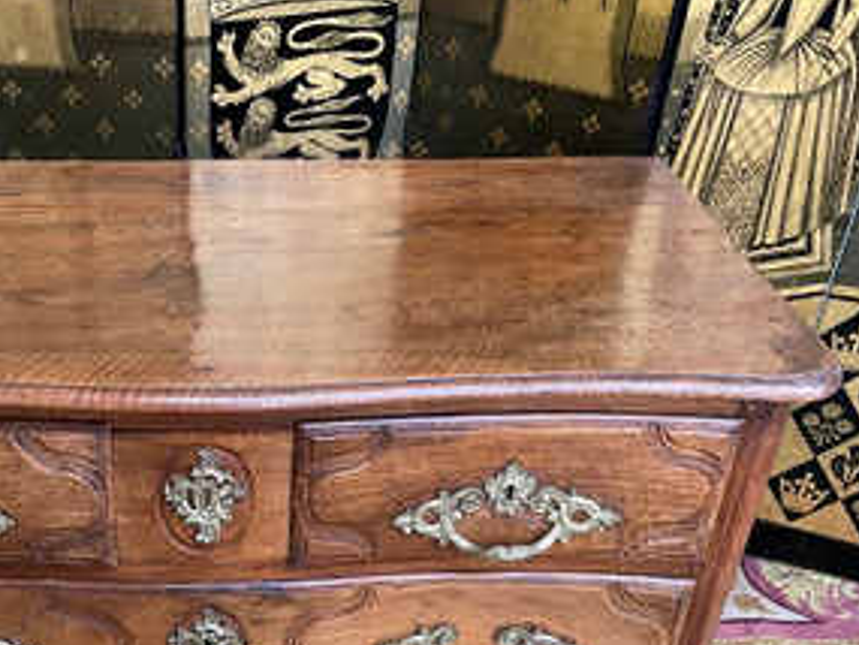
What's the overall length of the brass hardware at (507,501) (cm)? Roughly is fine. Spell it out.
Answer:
twenty-two centimetres
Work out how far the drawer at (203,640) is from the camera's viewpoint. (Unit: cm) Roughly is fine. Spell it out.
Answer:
one hundred sixty-one centimetres
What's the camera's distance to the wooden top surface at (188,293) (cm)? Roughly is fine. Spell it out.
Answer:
one hundred fifty-five centimetres
